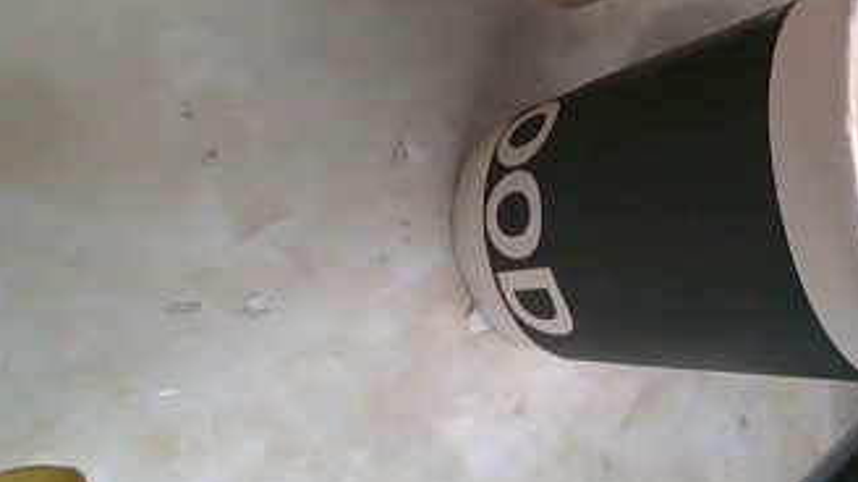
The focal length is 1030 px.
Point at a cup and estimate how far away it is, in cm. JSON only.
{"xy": [783, 195], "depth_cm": 17.8}
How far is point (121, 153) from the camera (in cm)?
18.8
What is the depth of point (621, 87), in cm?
22.3
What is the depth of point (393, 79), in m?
0.243
